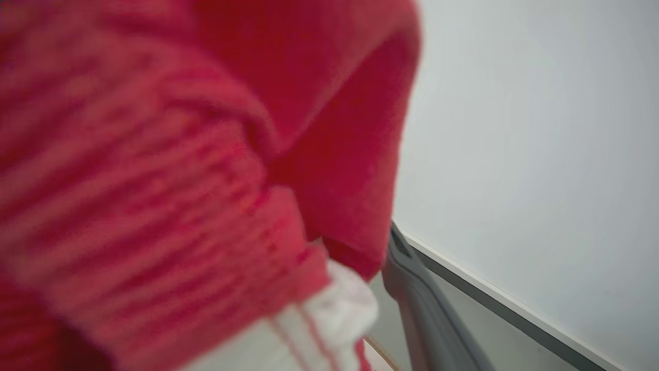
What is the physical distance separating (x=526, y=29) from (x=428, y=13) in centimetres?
19.3

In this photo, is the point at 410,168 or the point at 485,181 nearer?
the point at 485,181

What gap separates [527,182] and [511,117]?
13.2 centimetres

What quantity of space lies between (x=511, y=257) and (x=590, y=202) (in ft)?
0.64

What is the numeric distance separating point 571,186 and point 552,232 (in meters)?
0.10

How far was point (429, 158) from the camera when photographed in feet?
2.08

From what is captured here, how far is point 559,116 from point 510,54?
14.1 centimetres

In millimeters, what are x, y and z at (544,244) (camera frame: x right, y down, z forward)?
(454, 79, 507)

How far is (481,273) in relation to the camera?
639 mm

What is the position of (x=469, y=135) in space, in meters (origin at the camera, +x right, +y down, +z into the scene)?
(0.310, -0.155, 0.542)

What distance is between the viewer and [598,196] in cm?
41.7

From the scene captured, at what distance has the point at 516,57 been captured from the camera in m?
0.43

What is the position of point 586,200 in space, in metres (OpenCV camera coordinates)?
(0.468, -0.012, 0.431)

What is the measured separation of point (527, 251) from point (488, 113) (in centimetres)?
31.1

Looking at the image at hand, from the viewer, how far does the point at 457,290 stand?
2.205ft

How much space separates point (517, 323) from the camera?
59.3 cm

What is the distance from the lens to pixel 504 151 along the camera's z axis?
0.50 meters

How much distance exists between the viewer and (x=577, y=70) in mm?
379

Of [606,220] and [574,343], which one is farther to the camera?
[574,343]

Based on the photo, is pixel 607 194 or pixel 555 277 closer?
pixel 607 194

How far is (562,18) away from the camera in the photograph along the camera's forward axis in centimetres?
36.8
